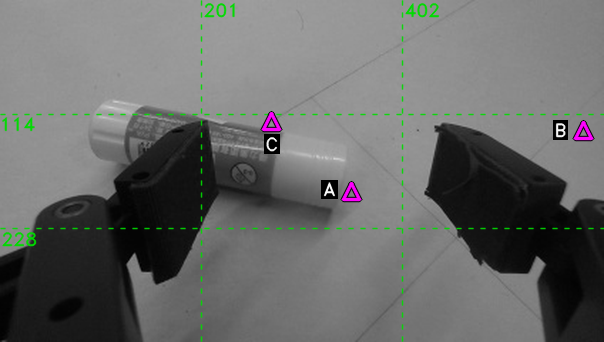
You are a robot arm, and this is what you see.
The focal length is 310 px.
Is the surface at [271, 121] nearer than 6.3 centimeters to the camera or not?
No
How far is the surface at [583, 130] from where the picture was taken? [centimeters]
15.9 centimeters
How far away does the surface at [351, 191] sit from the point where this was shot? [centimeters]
13.4 centimeters
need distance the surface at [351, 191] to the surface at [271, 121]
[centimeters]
5.1 centimeters
